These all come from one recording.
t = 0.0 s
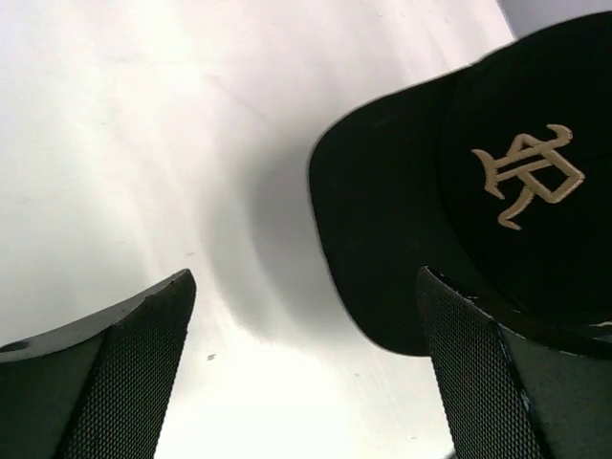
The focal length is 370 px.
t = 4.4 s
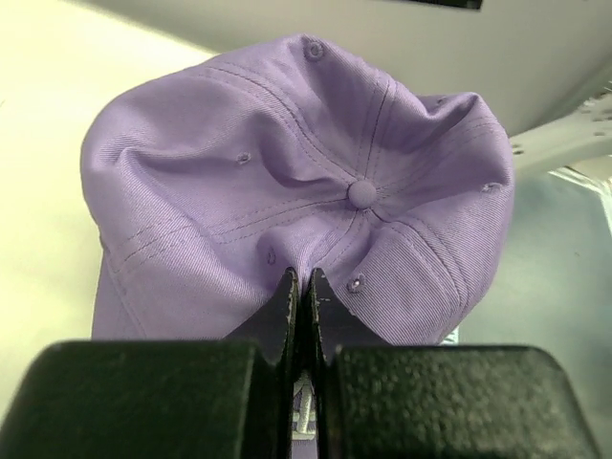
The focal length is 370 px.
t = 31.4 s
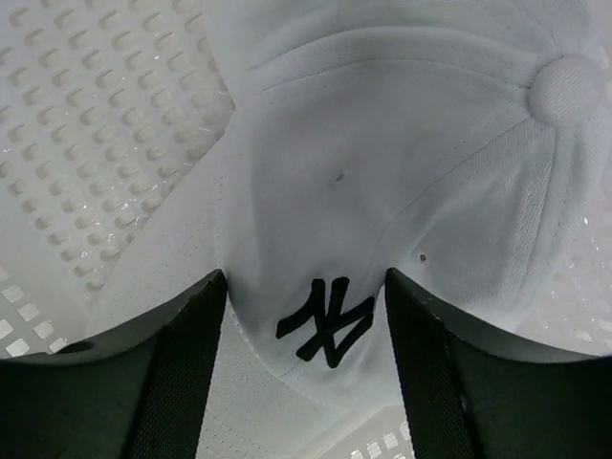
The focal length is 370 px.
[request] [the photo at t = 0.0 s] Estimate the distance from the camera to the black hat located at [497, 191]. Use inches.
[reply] 7.6 inches.
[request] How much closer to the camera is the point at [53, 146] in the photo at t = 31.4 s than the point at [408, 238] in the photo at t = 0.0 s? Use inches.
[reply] 2.7 inches.
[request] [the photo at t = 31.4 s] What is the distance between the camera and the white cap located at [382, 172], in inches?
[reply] 5.4 inches.
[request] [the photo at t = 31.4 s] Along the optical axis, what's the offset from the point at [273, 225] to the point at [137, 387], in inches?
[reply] -2.4 inches.
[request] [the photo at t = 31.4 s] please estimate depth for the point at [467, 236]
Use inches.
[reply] 5.7 inches.
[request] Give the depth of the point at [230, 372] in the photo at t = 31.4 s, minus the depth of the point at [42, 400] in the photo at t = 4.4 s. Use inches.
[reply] 4.9 inches.
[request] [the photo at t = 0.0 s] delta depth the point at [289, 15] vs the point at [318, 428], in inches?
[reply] 3.8 inches.
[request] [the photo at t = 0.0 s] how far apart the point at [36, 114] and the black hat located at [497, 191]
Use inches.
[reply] 11.3 inches.
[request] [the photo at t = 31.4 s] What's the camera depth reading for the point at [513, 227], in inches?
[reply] 5.6 inches.
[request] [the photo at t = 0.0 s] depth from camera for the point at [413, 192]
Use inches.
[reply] 8.7 inches.
